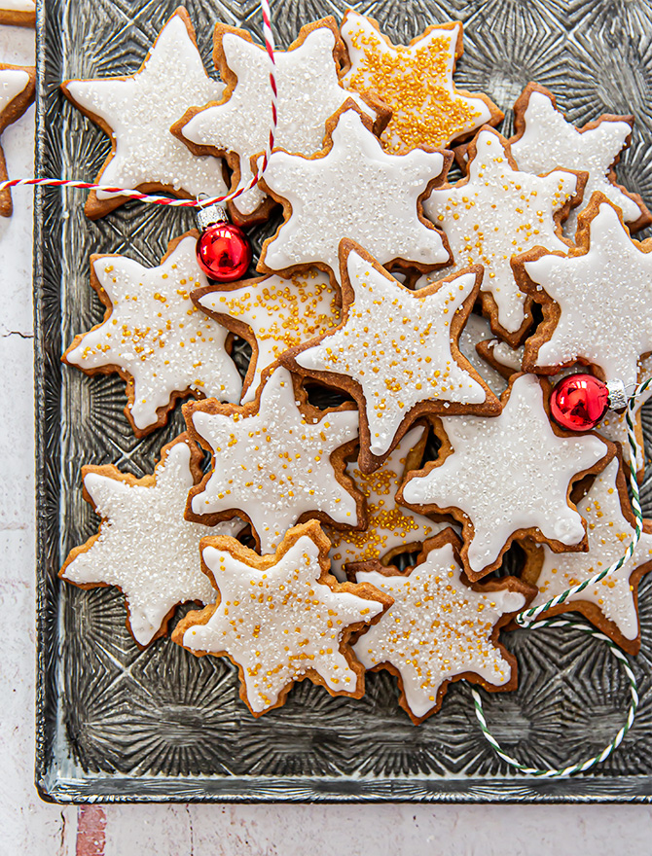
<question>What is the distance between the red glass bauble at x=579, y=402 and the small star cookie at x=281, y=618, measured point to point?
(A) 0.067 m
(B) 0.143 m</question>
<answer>B</answer>
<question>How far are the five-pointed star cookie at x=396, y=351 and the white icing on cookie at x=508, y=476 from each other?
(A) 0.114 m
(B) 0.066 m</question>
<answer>B</answer>
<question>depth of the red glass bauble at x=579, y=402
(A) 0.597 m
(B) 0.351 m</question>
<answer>B</answer>
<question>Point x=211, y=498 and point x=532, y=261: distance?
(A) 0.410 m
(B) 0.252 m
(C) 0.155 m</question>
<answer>C</answer>
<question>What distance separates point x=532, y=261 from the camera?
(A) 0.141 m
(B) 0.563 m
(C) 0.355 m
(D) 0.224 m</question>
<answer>C</answer>
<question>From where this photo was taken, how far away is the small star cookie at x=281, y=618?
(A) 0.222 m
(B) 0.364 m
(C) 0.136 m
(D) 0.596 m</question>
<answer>B</answer>
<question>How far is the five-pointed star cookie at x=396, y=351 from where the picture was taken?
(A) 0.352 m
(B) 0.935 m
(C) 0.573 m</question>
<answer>A</answer>
